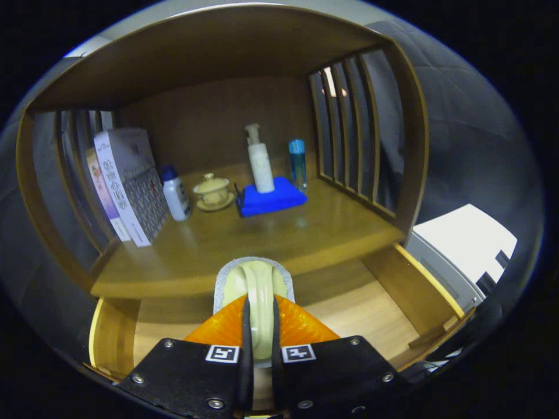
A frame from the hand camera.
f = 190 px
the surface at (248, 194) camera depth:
427 mm
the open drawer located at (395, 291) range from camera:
262 mm
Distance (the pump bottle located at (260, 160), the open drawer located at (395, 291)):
404 mm
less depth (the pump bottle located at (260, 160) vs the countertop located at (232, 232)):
the countertop
